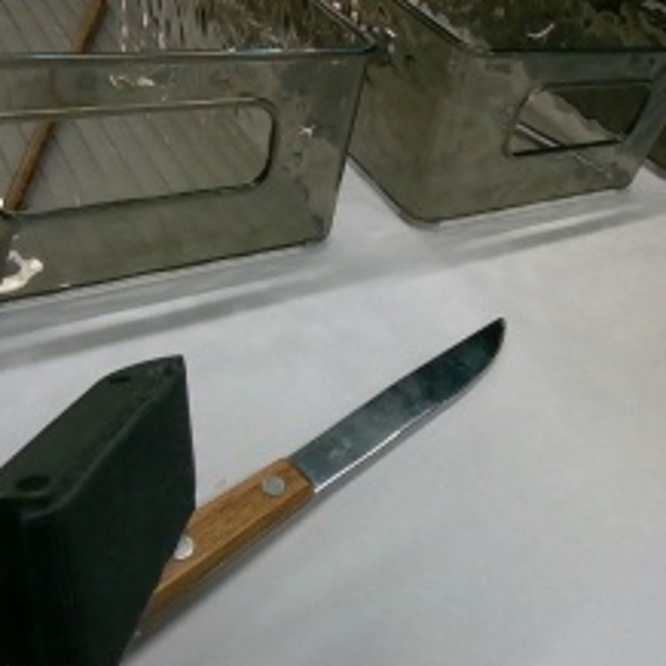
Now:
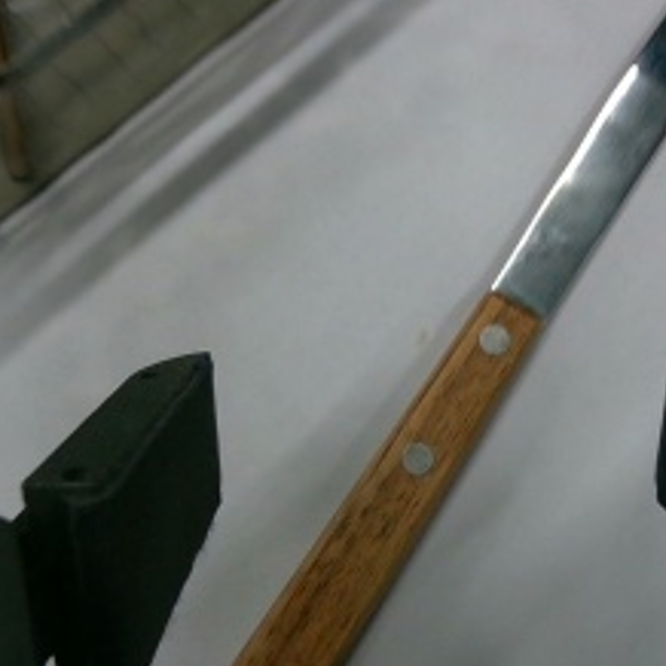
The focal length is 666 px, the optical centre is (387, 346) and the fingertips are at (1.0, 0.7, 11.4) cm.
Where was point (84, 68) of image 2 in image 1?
[56, 247]
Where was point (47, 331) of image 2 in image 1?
out of view
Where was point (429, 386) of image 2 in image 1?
[212, 502]
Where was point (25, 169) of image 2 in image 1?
out of view
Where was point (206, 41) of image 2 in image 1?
[149, 267]
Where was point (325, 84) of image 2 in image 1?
[218, 316]
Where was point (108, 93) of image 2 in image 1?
[69, 265]
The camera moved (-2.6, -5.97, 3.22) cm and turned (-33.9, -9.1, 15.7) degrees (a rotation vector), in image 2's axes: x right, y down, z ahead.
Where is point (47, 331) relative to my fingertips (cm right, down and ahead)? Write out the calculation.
Same point in image 1: out of view, so can't triangulate
Depth ~ 14.2 cm
Right of the camera = (x - centre x) * depth / focal length = (47 - 387) * 14.2 / 666 = -7.2 cm
Down from the camera = (y - centre y) * depth / focal length = (331 - 346) * 14.2 / 666 = -0.3 cm
From the fingertips = (right, down, depth) - fingertips = (-7.2, -0.3, 14.2) - (1.0, 0.7, 11.4) = (-8.2, -1.0, 2.8) cm
Between the fingers? no
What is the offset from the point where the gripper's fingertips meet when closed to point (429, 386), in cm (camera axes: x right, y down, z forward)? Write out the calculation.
Same point in image 1: (212, 502)
Lens distortion: small
With the camera's turn undone = (212, 502) rotated by (33.9, 9.1, -15.7) degrees = (313, 128)
Disparity in y = 128 - 386 = -258 px
Pixels from centre = 128 - 346 = -218 px
Depth = (focal length * move down - pixels from centre * move ahead) / disparity = (666 * (-5.97) - (-218) * 3.22) / (-258) = (-3976.02 - (-701.96)) / (-258) = -3274.06 / (-258) = 12.7 cm
Right of the camera = (x - centre x) * depth / focal length = (429 - 387) * 12.7 / 666 = 0.8 cm
Down from the camera = (y - centre y) * depth / focal length = (386 - 346) * 12.7 / 666 = 0.8 cm
From the fingertips = (right, down, depth) - fingertips = (0.8, 0.8, 12.7) - (1.0, 0.7, 11.4) = (-0.2, 0.1, 1.3) cm
Between the fingers? maybe
